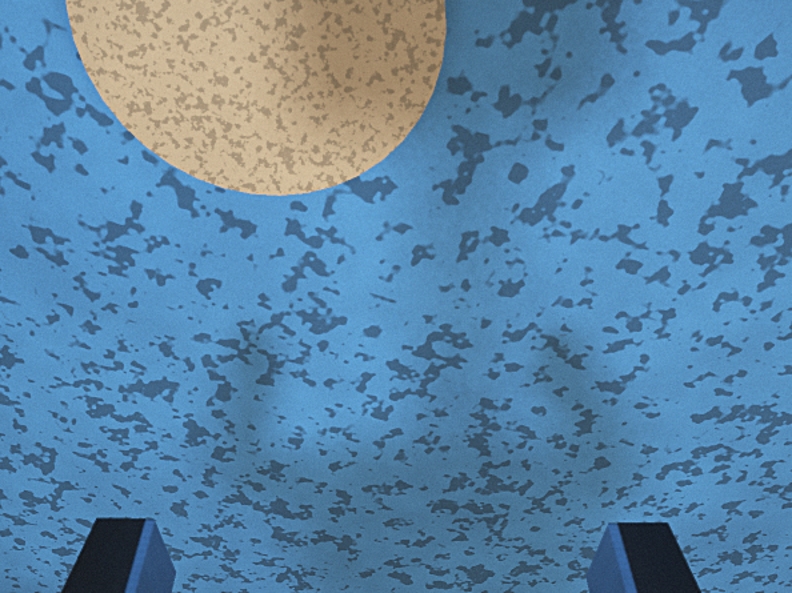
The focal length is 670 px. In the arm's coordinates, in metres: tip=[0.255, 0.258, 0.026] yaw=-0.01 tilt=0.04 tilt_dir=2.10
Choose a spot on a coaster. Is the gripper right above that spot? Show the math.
Coaster: at (262, 57)
Going straight down, the gripper lands at: (387, 208)
Gap right in the picture: about -0.032 m
Gap up in the picture: about 0.049 m
Picture right, in the arm's axes = (cos(yaw), sin(yaw)) = (cos(-0.01), sin(-0.01)) = (1.000, -0.010)
Picture up, in the arm's axes = (-sin(yaw), cos(yaw)) = (0.010, 1.000)
Move = gap right * picture right + gap up * picture up = -0.032 * (1.000, -0.010) + 0.049 * (0.010, 1.000) = (-0.032, 0.049) m
Goal = tip + move = (0.255, 0.258) + (-0.032, 0.049) = (0.223, 0.307) m
Distance to move = sqrt((-0.032)^2 + 0.049^2) = 0.059 m
Lined up (within 0.02 m)? 0.059 >= 0.02, so no
